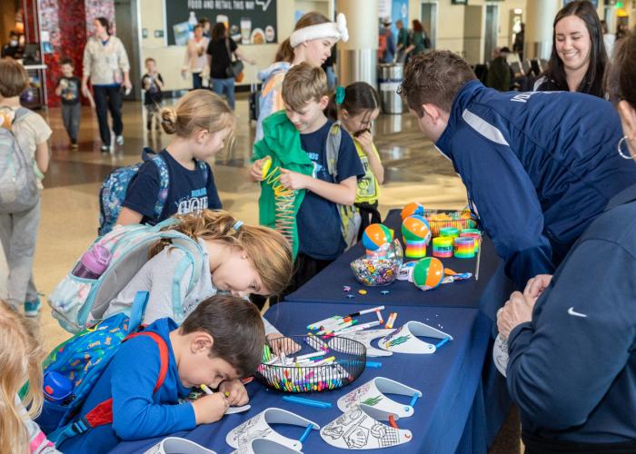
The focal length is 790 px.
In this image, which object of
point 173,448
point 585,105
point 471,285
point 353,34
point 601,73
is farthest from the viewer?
point 353,34

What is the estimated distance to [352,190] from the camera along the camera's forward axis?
3.52 metres

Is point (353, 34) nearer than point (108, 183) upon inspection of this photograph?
No

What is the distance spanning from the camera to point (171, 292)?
2.16 m

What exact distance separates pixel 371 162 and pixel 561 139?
6.65 ft

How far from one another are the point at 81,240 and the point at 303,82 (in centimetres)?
339

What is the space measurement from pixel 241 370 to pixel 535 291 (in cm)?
73

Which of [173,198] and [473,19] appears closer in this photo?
[173,198]

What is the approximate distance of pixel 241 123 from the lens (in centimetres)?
1368

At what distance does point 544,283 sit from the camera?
196 centimetres

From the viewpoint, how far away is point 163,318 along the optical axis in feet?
6.57

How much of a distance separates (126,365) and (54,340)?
2.50m

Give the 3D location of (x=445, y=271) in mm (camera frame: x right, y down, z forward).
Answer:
(483, 167, 2984)

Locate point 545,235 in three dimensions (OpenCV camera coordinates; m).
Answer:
(0.71, 0.03, 2.48)

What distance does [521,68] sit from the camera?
16.6m

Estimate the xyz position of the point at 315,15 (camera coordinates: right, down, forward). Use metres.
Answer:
(-0.01, -1.16, 4.35)

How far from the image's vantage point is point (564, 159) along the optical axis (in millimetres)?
2357

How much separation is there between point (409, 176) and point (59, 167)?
4.13 m

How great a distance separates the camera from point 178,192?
3031 millimetres

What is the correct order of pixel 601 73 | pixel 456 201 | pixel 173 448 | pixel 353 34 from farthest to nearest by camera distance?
pixel 353 34 → pixel 456 201 → pixel 601 73 → pixel 173 448

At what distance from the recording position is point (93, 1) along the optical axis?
17375mm

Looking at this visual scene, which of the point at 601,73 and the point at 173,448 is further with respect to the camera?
the point at 601,73

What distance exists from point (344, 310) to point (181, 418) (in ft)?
3.10
